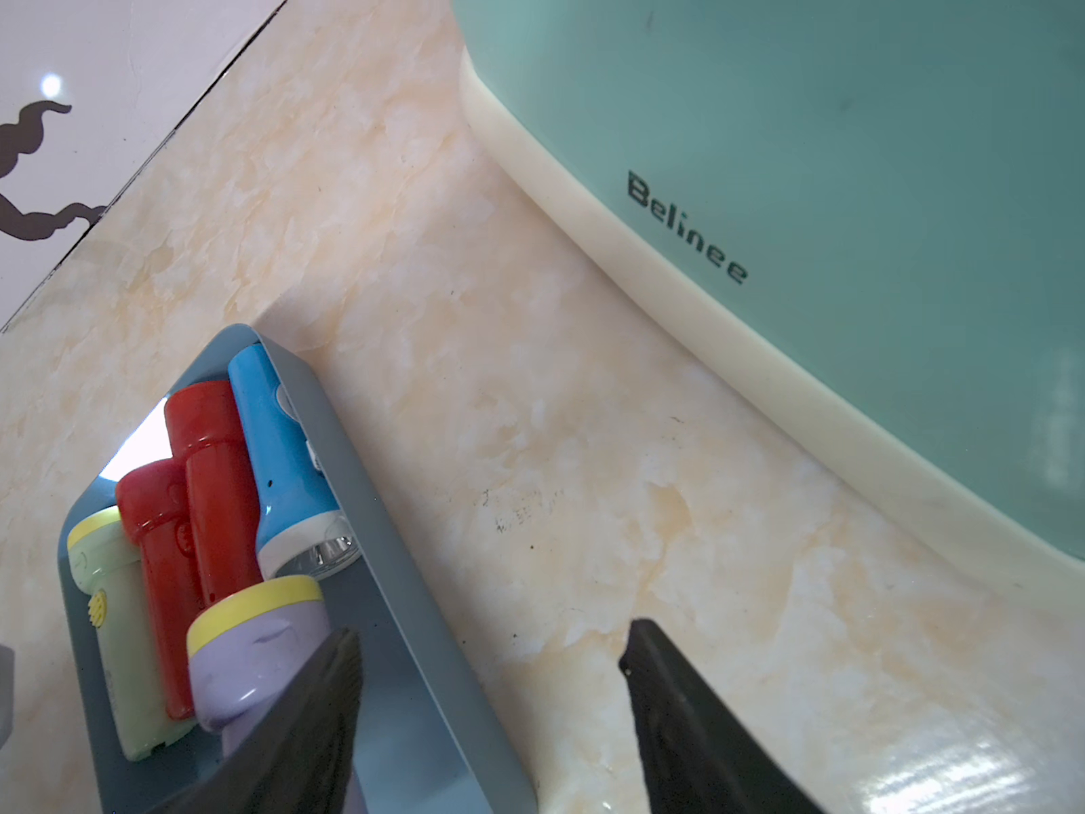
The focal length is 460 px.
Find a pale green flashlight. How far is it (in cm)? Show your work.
Location: (119, 654)
Endpoints: (86, 517), (162, 746)
Size in the image = sqrt((162 - 86)^2 + (746 - 517)^2) = 241 px
True size: about 12.4 cm
Distance from the camera = focal length * true size / size in the image = 460 * 12.4 / 241 = 23.7 cm
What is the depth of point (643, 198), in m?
0.137
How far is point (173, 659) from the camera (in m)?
0.228
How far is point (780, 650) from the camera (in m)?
0.160
